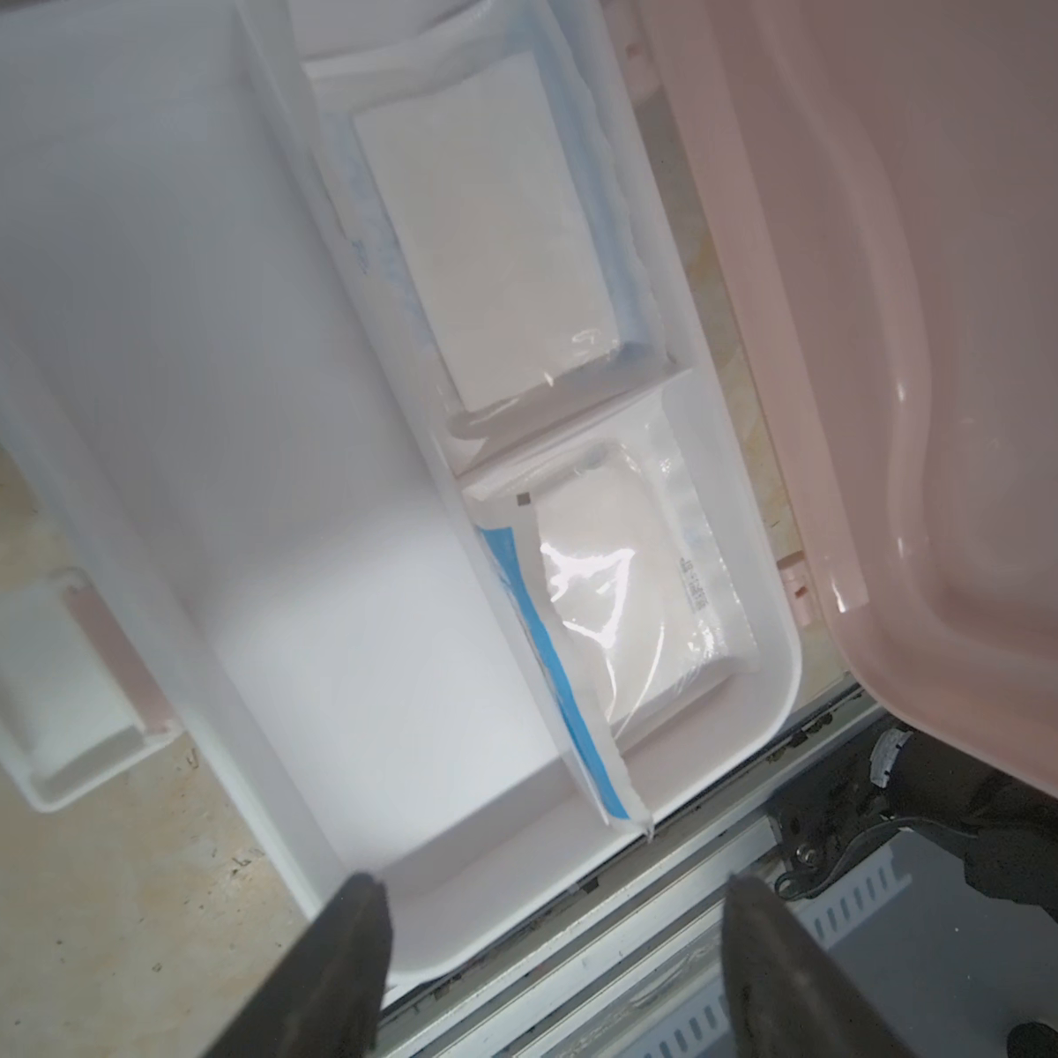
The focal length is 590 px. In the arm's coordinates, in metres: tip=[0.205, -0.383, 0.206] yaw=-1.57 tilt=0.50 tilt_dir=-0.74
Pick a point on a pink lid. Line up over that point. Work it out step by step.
Pink lid: at (1038, 207)
Spot straight below the gripper: (435, 707)
Error right in the image ~ 0.102 m
Error up in the image ~ 0.111 m
Image right, in the arm's axes = (cos(yaw), sin(yaw)) = (cos(-1.57), sin(-1.57)) = (0.001, -1.000)
Image up, in the arm's axes = (-sin(yaw), cos(yaw)) = (1.000, 0.001)
Move = error right * image right + error up * image up = 0.102 * (0.001, -1.000) + 0.111 * (1.000, 0.001) = (0.111, -0.102) m
Target = tip + move = (0.205, -0.383) + (0.111, -0.102) = (0.316, -0.485) m
Length of the move = sqrt(0.111**2 + (-0.102)**2) = 0.151 m
Lined up to begin with (within 0.02 m)? 0.151 >= 0.02, so no
